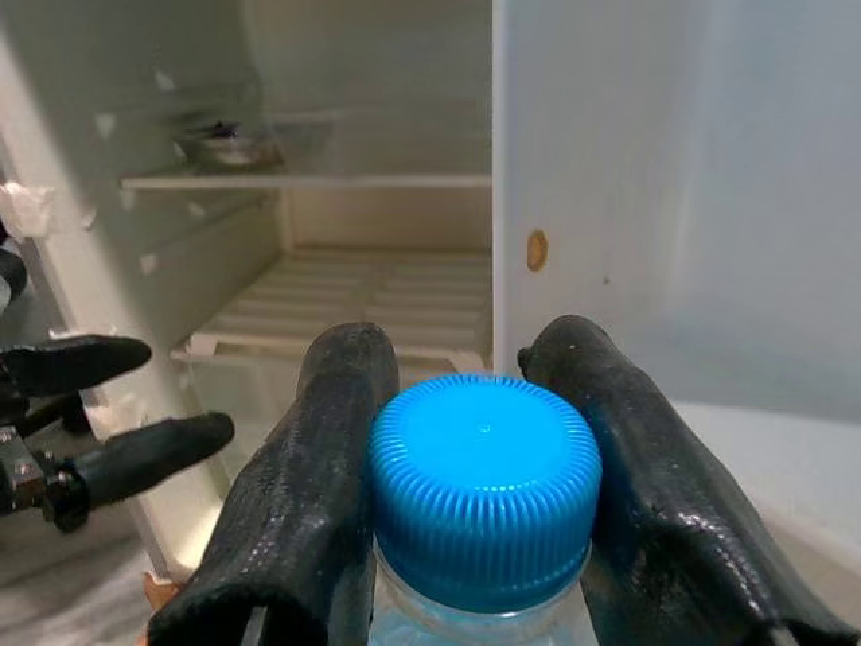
depth reading for the blue cap = 63 millimetres
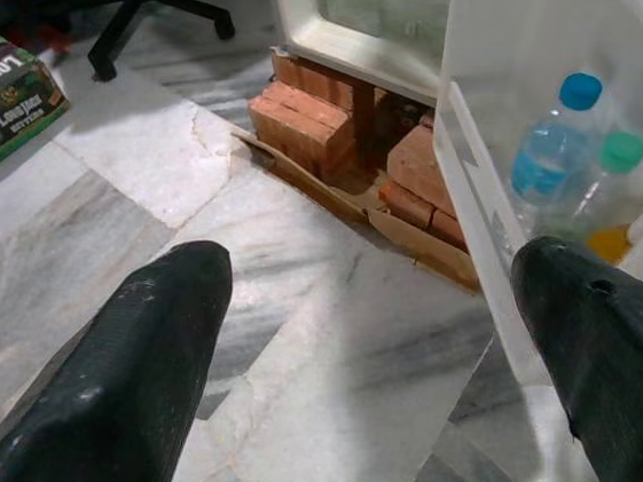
depth reading for the blue cap at (x=581, y=88) = 367 millimetres
